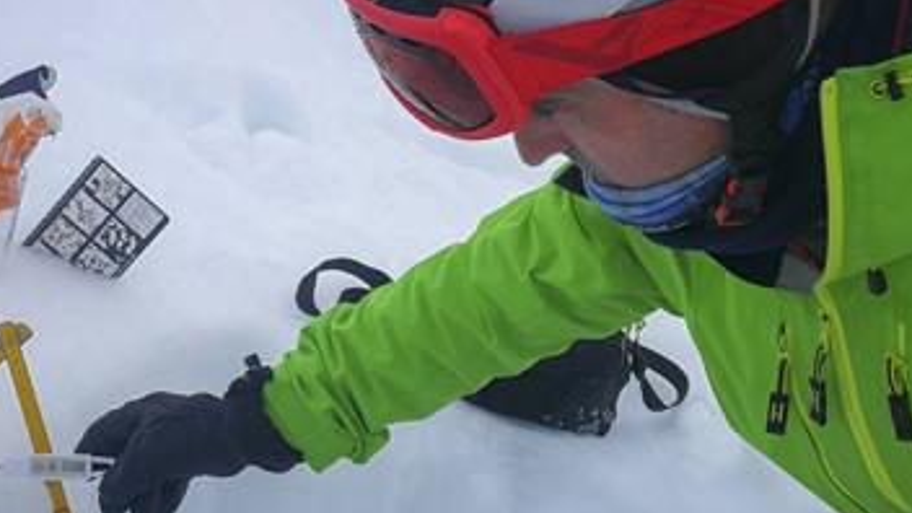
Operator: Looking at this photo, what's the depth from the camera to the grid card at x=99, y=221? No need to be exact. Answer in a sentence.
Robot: It's about 46 inches away.
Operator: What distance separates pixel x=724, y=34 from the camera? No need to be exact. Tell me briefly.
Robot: 26 inches from the camera.
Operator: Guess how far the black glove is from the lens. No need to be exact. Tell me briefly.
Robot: About 37 inches from the camera.
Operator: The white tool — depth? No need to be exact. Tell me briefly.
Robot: Roughly 36 inches.
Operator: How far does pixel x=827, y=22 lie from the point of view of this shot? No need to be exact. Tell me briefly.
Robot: Looks like 28 inches.
